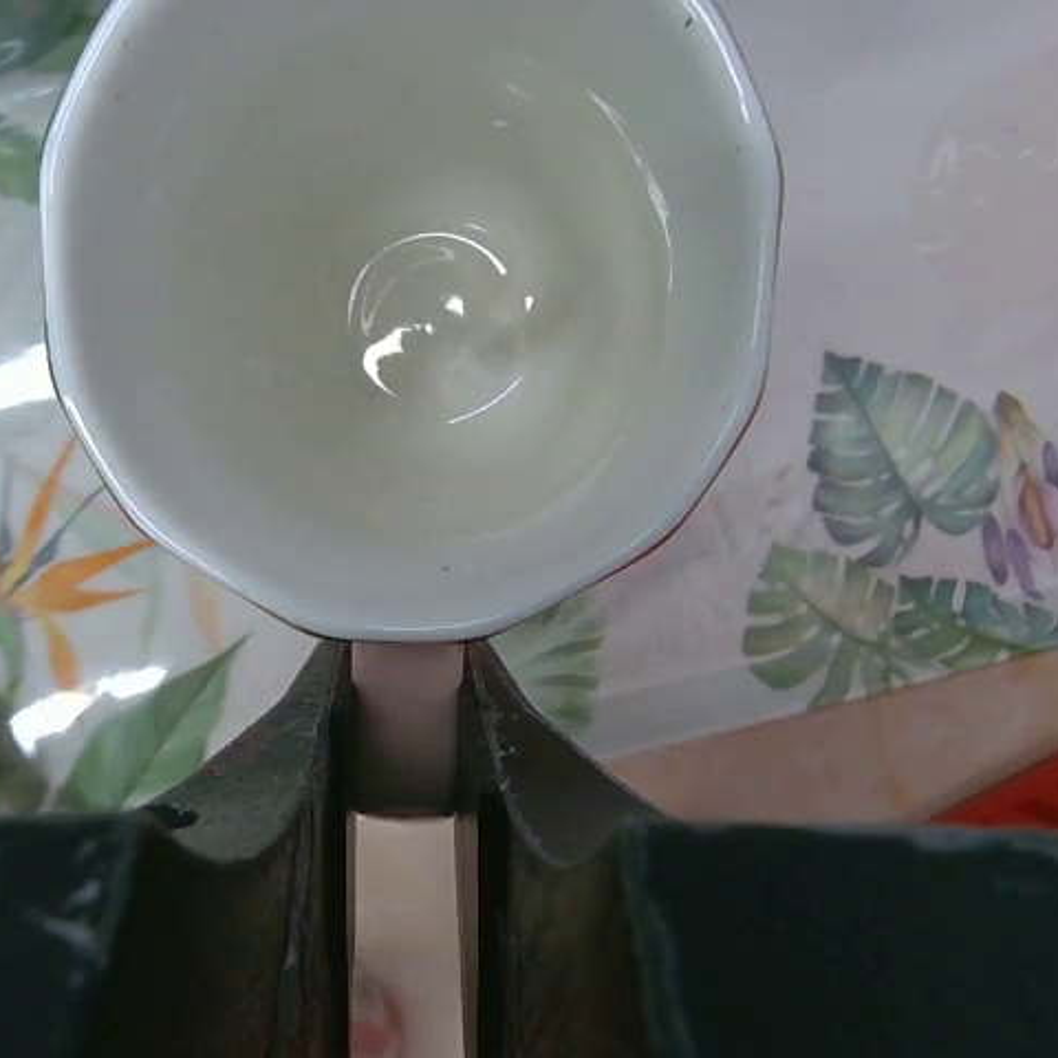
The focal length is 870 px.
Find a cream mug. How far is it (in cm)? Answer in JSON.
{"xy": [408, 274], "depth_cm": 11.1}
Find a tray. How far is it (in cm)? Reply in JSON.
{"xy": [918, 516], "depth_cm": 24.8}
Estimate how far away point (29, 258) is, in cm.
21.2
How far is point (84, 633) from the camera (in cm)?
23.2
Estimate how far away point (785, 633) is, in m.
0.251
